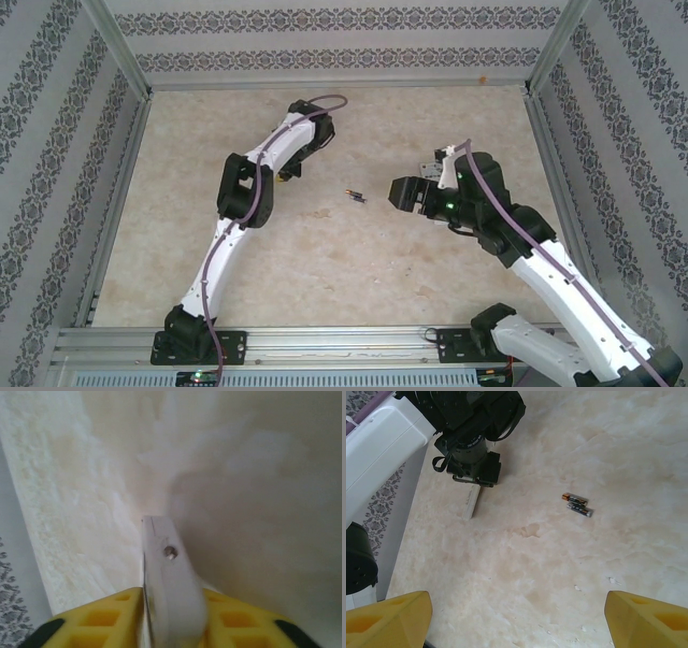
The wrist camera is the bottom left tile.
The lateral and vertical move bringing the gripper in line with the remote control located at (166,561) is 1 millimetre to the left and 29 millimetres up.
